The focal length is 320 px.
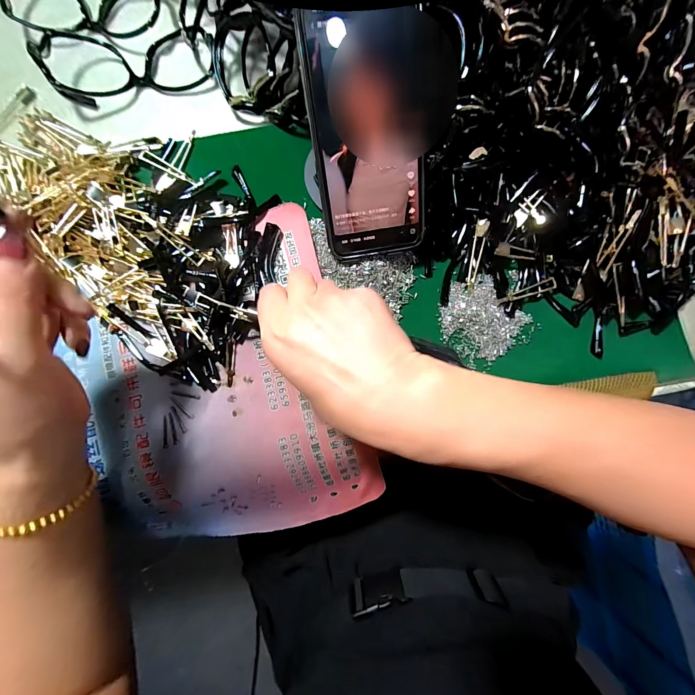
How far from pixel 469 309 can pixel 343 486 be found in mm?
192

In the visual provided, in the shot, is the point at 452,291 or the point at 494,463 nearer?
the point at 494,463

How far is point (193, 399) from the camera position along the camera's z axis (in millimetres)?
266

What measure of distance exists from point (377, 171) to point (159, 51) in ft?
0.844

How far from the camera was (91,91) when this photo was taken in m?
0.300

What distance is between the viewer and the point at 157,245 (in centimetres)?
26.2

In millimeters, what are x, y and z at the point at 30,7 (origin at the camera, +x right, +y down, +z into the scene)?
(-298, -320, 302)

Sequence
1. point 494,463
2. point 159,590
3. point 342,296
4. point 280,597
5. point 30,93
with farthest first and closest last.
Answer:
point 159,590 > point 280,597 > point 30,93 > point 342,296 > point 494,463

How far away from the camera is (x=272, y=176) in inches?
11.49

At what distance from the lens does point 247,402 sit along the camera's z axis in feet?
0.889

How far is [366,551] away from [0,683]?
274mm

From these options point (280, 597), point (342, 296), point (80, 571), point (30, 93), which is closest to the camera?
point (342, 296)

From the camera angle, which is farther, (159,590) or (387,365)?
(159,590)

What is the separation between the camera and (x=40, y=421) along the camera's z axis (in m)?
0.165

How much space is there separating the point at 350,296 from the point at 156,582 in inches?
49.30

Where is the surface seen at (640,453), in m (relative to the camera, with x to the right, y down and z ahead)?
(0.155, 0.056, 0.170)

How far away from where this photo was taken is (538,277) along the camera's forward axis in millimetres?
280

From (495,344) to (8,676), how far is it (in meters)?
0.411

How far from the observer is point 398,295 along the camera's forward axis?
0.920 feet

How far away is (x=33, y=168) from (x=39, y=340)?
23.6 cm

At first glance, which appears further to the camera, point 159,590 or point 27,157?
point 159,590

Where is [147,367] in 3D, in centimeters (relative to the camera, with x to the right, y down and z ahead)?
(-16.7, 1.7, 26.8)

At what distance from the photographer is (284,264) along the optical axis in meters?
0.281
